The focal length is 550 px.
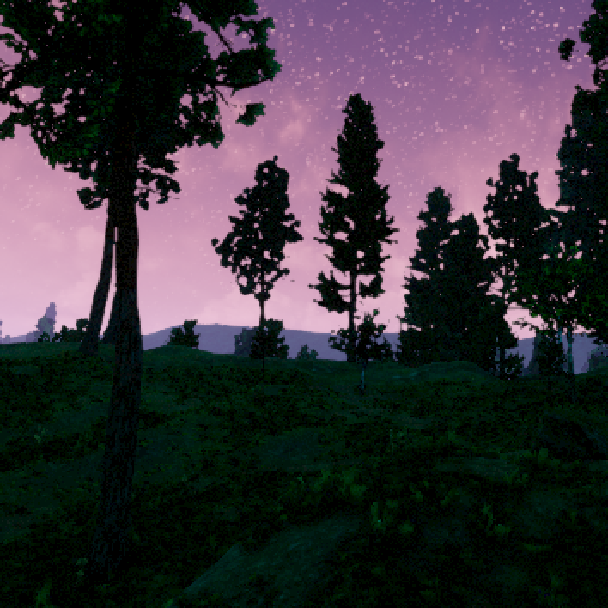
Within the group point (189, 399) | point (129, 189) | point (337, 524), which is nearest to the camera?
point (337, 524)

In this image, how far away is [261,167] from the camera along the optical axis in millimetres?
60216

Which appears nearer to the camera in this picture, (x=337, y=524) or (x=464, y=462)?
(x=337, y=524)

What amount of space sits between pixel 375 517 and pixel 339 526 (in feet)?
3.09

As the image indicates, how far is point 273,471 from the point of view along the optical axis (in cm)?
1884

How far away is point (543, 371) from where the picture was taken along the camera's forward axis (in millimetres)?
65094

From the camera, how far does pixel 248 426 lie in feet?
77.6

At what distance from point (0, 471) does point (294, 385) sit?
1619 cm

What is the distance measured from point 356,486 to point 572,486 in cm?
410

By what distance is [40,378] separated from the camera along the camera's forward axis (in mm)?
30152

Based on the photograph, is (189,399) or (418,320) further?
(418,320)

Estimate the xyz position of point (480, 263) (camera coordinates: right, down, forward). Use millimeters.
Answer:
(21002, -4746, 62395)

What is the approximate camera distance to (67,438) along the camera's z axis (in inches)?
906

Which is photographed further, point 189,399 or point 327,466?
point 189,399

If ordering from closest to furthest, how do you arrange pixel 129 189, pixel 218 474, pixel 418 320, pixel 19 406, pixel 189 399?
pixel 129 189 → pixel 218 474 → pixel 19 406 → pixel 189 399 → pixel 418 320

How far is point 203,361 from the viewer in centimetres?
4036

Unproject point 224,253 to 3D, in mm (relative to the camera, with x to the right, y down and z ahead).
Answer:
(-7938, -5424, 59539)

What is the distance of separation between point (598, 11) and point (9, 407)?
41.7m

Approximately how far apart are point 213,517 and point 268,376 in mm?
21561

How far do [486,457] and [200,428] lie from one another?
520 inches

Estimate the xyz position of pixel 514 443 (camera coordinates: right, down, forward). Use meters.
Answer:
(8.36, 5.52, 20.98)

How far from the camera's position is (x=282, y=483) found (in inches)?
672

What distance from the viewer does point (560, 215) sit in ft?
220
